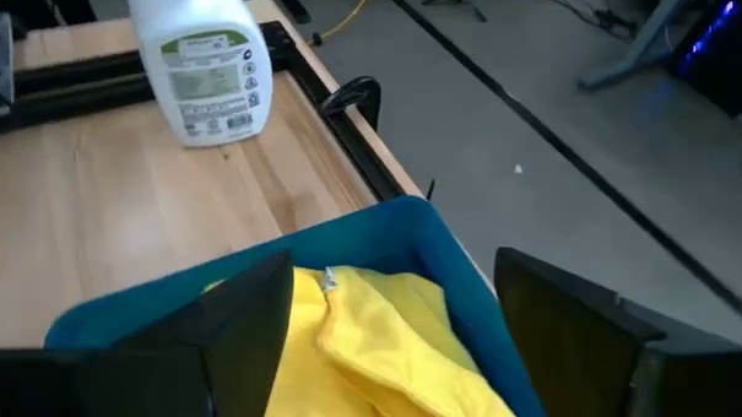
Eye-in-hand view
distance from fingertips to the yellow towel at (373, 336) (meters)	0.124
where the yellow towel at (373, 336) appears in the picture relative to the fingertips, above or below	below
